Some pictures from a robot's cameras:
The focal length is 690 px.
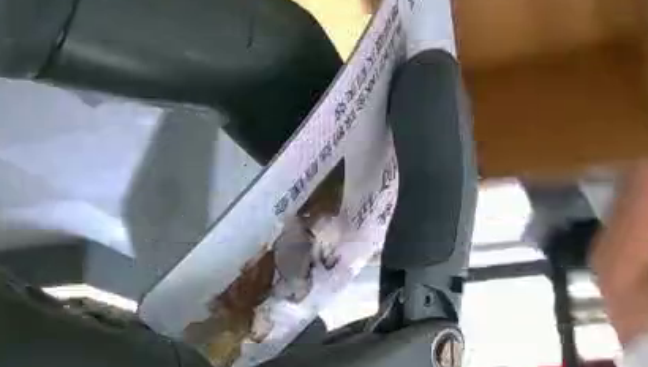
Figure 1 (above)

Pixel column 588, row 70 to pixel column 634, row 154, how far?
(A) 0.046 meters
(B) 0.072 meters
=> A
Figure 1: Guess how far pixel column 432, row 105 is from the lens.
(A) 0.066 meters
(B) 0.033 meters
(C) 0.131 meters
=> C
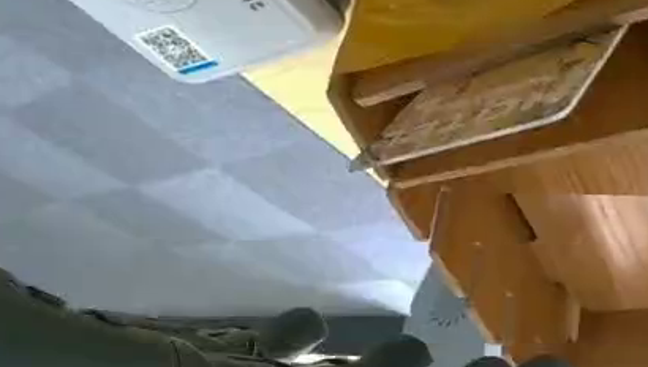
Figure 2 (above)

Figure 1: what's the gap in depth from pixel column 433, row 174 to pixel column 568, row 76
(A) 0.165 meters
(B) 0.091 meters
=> A
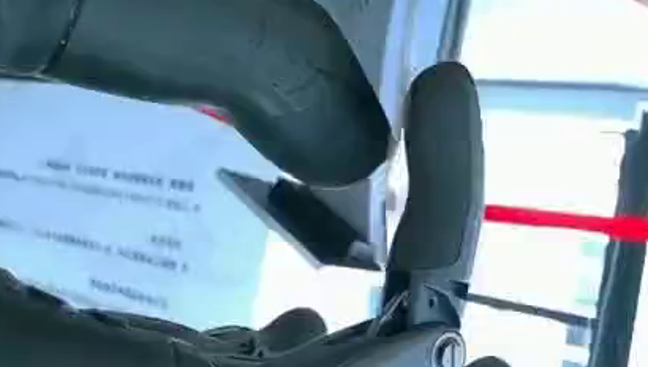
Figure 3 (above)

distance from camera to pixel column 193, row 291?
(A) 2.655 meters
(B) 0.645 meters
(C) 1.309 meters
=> A
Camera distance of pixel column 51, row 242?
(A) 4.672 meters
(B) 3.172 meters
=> B
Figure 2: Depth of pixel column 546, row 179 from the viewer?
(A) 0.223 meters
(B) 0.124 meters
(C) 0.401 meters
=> A
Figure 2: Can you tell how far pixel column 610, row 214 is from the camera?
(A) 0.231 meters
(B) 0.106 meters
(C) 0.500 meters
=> A
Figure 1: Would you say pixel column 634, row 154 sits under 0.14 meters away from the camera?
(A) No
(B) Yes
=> A
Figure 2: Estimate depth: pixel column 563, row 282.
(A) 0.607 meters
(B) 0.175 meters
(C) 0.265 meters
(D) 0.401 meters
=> C
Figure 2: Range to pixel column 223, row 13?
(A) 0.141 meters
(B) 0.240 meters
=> B
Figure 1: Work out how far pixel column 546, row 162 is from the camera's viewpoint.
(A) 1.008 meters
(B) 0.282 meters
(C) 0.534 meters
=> B
